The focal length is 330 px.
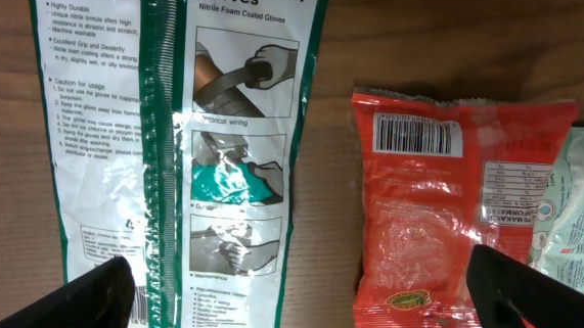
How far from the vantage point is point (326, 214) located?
0.694 ft

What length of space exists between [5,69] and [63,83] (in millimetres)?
37

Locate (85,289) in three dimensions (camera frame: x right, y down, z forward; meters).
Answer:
(-0.047, 0.029, 0.075)

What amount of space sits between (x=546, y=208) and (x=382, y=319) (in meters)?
0.12

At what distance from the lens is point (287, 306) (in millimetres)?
235

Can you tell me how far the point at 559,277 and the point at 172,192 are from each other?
0.25 metres

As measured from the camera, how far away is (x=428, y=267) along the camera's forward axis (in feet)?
0.63

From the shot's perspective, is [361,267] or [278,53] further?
[361,267]

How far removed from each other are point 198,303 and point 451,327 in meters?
0.16

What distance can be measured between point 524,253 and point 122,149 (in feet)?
0.69

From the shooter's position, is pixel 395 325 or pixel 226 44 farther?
pixel 395 325

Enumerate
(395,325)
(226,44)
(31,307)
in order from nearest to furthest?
(31,307)
(226,44)
(395,325)

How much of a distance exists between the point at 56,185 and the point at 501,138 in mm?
230

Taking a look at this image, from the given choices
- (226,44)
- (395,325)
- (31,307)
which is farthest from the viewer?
(395,325)

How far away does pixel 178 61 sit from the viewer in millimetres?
149

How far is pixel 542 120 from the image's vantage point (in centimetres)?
16.6

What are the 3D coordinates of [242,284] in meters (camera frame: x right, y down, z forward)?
(-0.029, 0.072, 0.199)

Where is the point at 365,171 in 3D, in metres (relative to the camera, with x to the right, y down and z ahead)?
(0.041, 0.004, 0.183)

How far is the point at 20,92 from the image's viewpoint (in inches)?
6.59

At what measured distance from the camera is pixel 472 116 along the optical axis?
0.557 ft

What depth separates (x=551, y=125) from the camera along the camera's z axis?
164 mm

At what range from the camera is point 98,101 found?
0.16 metres

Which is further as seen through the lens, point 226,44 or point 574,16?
point 574,16
